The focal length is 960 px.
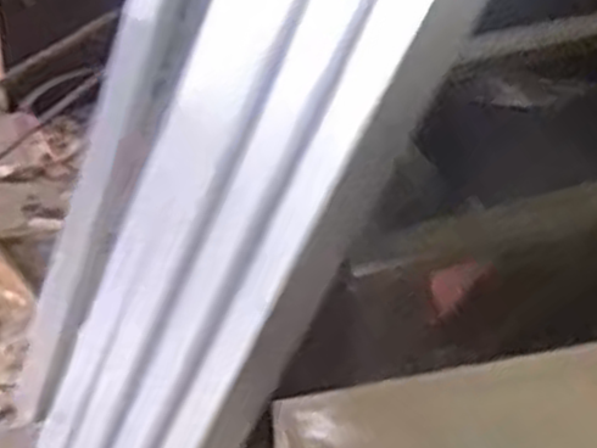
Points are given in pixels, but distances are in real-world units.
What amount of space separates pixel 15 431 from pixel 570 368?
1.020 m

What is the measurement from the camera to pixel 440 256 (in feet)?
3.317

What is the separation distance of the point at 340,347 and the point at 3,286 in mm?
710

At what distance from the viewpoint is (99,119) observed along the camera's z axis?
130.6cm

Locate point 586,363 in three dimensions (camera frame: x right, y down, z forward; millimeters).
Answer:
(227, 109, 776)

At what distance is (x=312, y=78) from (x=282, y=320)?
0.283m

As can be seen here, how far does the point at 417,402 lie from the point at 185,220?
0.456m

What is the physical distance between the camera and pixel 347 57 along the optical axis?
2.967 feet

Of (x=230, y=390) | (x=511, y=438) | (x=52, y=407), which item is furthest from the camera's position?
(x=52, y=407)

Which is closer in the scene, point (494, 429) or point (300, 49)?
point (494, 429)

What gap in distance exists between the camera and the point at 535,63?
1.238m

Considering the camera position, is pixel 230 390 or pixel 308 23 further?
pixel 230 390

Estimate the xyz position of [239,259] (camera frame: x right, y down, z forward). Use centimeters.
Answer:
(-6.6, 3.9, 107.2)

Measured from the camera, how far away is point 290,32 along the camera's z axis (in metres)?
0.960

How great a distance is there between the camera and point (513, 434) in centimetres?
73.6

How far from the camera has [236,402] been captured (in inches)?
45.75

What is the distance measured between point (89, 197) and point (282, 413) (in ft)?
2.362

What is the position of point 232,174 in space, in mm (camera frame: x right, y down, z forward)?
(-72, -54, 1038)

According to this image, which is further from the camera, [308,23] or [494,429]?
[308,23]

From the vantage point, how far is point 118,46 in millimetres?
1205

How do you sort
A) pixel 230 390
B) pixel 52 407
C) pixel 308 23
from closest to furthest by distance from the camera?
1. pixel 308 23
2. pixel 230 390
3. pixel 52 407

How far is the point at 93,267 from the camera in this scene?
1364mm

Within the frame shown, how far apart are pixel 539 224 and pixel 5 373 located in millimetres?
948
